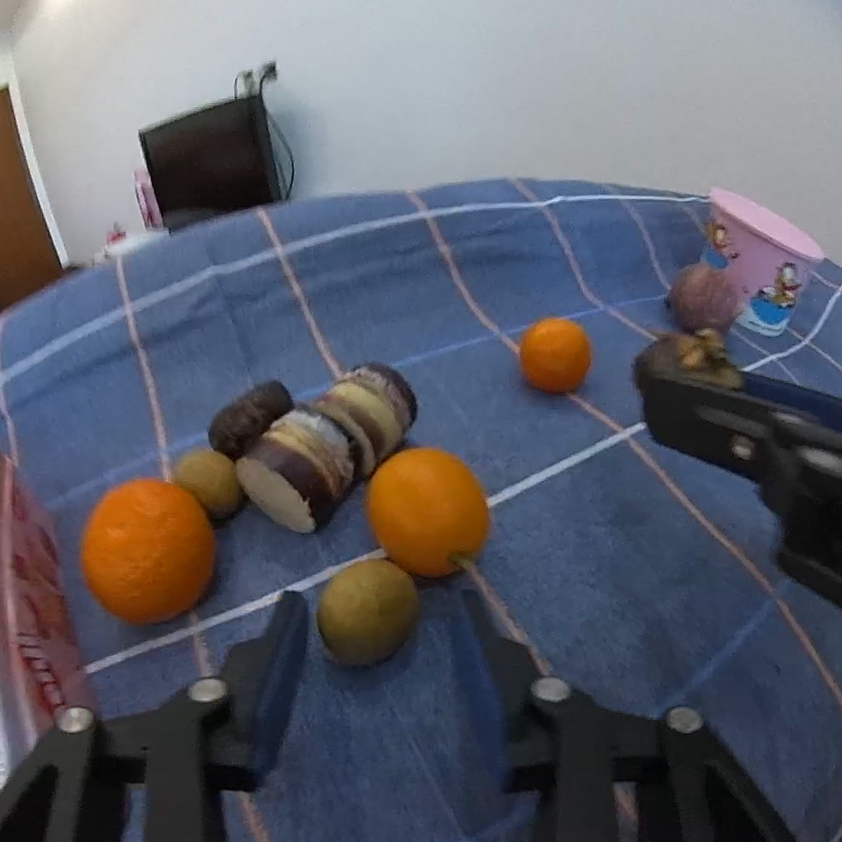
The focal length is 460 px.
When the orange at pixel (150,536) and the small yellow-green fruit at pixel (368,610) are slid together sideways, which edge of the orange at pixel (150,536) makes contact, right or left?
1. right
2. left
1
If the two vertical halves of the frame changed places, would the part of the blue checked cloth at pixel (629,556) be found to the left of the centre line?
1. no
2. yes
2
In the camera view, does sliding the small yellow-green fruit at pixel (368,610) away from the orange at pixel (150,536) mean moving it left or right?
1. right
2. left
1
